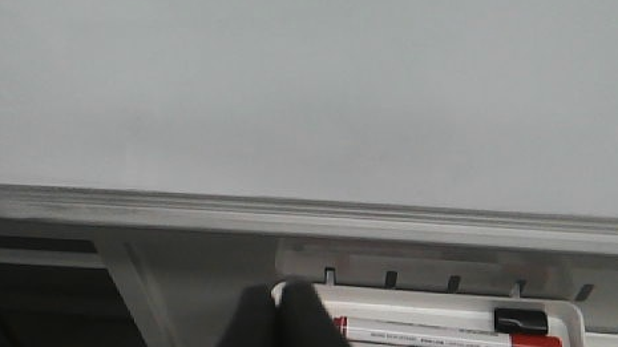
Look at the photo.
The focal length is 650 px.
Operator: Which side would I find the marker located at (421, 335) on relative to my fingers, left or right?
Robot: Right
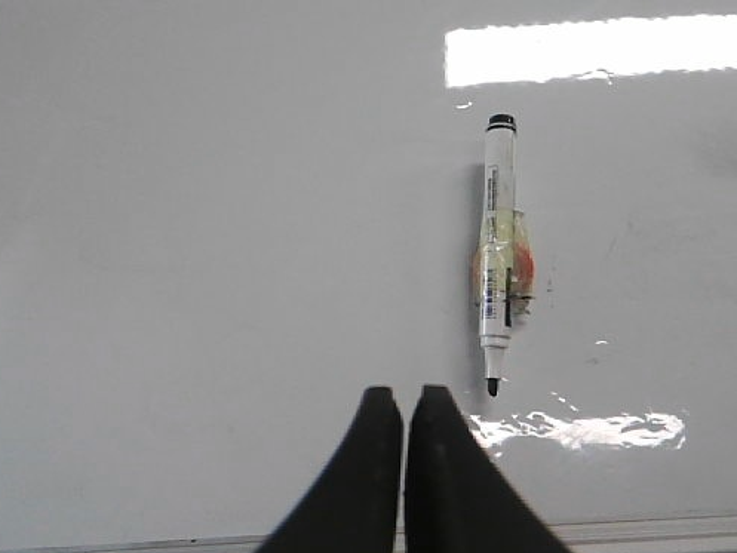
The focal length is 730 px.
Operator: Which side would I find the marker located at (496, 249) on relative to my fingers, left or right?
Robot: Right
